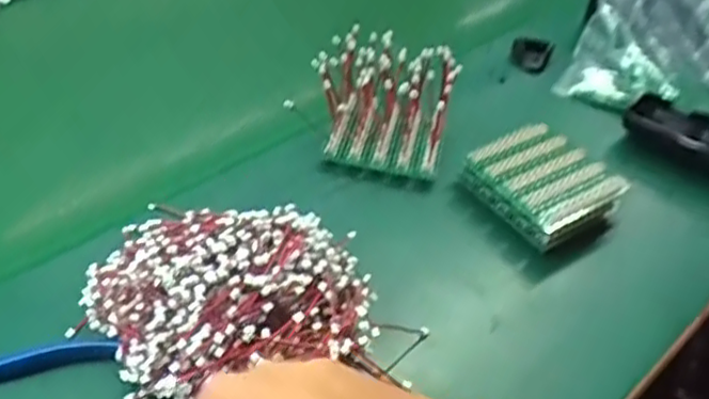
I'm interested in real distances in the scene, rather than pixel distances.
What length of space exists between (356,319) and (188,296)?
0.09 m

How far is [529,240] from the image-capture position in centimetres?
46.9

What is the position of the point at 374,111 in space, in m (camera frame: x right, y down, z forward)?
(0.015, -0.066, 0.522)

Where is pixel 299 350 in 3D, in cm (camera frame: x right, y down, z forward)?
(-2.8, 7.8, 35.9)

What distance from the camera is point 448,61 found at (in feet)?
1.73

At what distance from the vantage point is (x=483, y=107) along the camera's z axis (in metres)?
0.79

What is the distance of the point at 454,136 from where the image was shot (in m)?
0.89

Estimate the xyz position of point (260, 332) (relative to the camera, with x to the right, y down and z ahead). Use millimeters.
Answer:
(-49, 68, 357)

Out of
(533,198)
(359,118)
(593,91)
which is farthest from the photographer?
(593,91)

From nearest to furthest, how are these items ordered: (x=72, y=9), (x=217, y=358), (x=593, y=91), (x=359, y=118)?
(x=217, y=358) < (x=359, y=118) < (x=593, y=91) < (x=72, y=9)

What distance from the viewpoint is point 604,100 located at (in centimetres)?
65.8

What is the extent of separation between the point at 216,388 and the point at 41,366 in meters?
0.16

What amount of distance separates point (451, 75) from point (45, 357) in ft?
1.09

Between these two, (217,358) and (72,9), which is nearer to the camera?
(217,358)

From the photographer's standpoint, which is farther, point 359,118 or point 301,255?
point 359,118

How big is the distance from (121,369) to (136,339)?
0.059ft

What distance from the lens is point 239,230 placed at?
394 millimetres

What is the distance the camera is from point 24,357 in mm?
373

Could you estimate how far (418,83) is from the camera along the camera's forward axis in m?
0.52

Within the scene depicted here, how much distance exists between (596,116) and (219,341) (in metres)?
0.46

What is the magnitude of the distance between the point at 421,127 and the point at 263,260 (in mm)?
215

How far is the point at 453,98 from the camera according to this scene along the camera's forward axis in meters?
0.84

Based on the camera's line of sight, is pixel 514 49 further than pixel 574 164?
Yes
